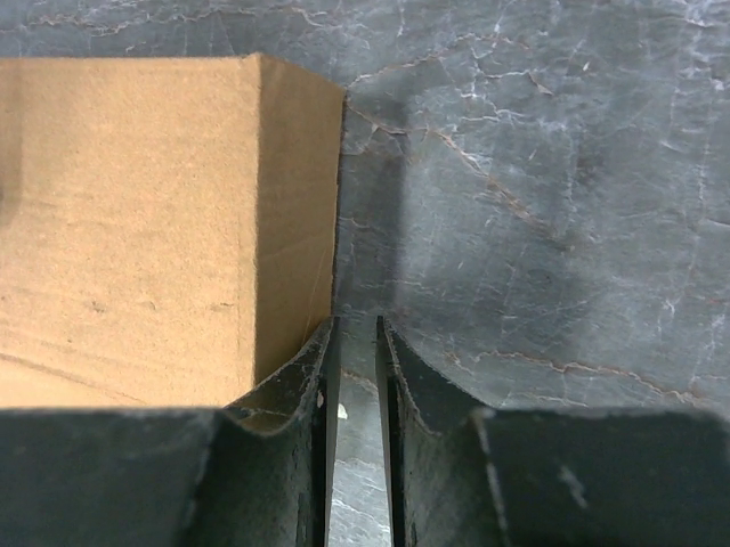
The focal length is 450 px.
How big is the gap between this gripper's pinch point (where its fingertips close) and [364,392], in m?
0.03

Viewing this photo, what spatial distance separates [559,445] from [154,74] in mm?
109

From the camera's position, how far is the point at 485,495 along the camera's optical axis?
3.8 centimetres

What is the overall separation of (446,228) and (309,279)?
0.04 metres

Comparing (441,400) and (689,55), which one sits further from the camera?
(689,55)

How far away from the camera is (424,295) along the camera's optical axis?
0.479 feet

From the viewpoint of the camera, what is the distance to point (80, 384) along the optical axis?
13.2cm

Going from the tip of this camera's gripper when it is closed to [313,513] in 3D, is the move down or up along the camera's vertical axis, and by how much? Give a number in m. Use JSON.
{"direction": "down", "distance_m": 0.022}

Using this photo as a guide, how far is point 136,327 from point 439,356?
0.09m

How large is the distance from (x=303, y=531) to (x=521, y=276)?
0.09 m

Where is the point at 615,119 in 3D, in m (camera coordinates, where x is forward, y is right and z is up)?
(0.118, 0.068, 0.042)

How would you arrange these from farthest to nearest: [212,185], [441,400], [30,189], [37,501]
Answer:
[30,189]
[212,185]
[441,400]
[37,501]

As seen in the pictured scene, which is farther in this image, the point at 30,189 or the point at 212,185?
the point at 30,189

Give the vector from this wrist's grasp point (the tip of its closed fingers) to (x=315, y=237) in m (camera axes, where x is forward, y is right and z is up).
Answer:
(-0.019, -0.012, 0.029)

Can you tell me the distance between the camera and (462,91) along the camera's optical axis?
12.9 cm

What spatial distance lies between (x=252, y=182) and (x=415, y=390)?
2.22 inches

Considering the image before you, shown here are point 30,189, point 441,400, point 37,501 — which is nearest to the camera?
point 37,501

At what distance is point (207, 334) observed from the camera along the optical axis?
0.11 m

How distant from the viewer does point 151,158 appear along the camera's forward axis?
0.11 meters

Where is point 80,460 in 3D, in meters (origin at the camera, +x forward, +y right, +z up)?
(0.032, -0.020, -0.013)

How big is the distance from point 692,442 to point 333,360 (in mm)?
97

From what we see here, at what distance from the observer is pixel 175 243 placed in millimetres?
109

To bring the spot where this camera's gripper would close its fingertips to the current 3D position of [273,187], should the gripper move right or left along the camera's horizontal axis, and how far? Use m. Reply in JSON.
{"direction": "left", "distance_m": 0.019}

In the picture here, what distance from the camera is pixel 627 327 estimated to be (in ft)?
0.42

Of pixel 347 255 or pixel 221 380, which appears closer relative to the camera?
pixel 221 380

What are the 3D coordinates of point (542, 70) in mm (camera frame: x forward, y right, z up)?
(121, 49, 56)

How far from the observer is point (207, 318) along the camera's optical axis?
11.1 cm
